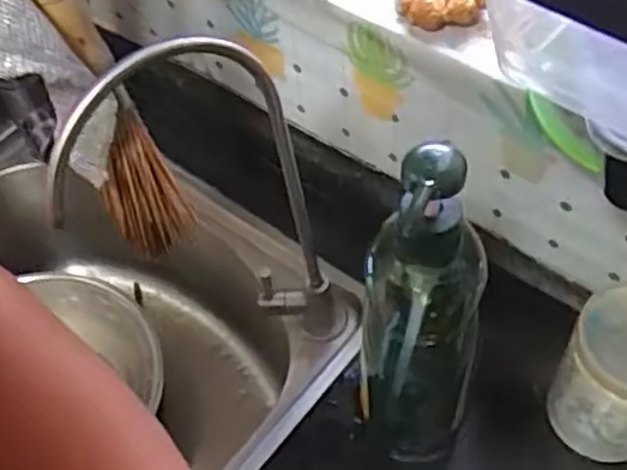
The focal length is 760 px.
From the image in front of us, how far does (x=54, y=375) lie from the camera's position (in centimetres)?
34.6

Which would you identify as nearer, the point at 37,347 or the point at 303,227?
the point at 37,347

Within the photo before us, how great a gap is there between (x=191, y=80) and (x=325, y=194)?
0.178 m

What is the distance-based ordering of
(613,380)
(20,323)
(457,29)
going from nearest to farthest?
(20,323), (613,380), (457,29)

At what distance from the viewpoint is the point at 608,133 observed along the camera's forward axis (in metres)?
0.357

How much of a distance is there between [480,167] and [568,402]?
0.183 metres

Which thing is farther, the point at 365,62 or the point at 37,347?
the point at 365,62

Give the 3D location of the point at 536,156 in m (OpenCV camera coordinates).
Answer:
(0.154, -0.054, 0.521)

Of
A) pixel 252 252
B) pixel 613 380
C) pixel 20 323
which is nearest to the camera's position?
pixel 20 323

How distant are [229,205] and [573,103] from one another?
412 mm

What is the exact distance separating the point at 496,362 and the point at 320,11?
0.333 m

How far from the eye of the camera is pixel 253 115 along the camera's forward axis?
2.379 feet

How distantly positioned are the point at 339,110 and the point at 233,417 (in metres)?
0.371

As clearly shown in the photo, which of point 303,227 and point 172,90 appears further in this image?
point 172,90

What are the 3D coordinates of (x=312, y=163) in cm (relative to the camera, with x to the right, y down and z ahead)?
(-0.1, -6.6, 69.9)

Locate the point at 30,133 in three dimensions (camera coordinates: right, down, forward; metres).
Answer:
(-0.273, -0.098, 0.738)

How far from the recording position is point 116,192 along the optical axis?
51.4 cm

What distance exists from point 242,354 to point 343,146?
0.287 m

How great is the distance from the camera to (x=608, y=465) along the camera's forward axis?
1.803ft

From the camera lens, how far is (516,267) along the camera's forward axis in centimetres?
60.9

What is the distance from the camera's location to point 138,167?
50.3cm

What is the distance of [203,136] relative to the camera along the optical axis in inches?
31.62

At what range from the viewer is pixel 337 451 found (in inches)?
22.71
